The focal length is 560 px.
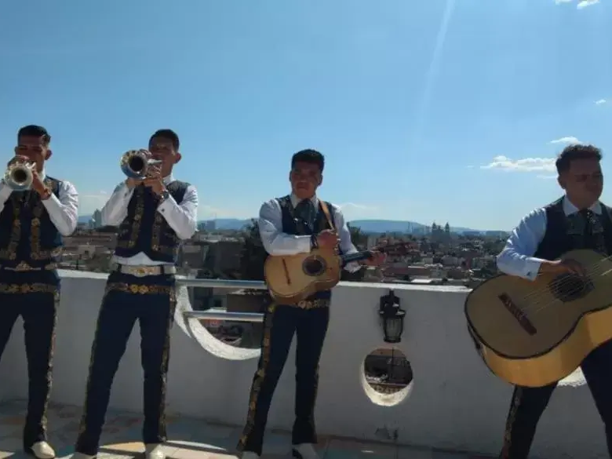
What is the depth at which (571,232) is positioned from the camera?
2788 millimetres

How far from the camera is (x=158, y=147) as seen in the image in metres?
3.17

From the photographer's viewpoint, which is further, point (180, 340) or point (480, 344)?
point (180, 340)

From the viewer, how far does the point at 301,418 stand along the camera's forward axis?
3.38 metres

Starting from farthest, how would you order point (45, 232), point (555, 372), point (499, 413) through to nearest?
point (499, 413) > point (45, 232) > point (555, 372)

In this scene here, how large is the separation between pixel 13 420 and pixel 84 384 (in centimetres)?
54

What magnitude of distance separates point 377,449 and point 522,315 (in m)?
1.52

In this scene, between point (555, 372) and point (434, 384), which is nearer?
point (555, 372)

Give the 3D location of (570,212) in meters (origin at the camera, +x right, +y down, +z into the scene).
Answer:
(1.28, -0.08, 2.83)

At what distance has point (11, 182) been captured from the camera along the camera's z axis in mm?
2742

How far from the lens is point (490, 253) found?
4.28 m

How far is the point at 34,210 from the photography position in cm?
301

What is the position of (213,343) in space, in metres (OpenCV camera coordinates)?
(-0.71, 0.86, 4.21)

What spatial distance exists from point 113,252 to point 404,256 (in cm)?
175

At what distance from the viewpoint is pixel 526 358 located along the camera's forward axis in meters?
2.45

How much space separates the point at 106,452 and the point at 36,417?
0.46 m

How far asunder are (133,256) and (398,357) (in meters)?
9.29

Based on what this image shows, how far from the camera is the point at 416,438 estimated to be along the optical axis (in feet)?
12.2

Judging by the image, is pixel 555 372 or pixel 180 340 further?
pixel 180 340

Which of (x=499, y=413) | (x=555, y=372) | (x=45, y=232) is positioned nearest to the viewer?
(x=555, y=372)

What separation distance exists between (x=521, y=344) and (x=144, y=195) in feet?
6.84

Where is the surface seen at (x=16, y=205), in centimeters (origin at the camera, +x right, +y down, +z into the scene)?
(-160, -13, 300)

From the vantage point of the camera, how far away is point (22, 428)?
360 centimetres
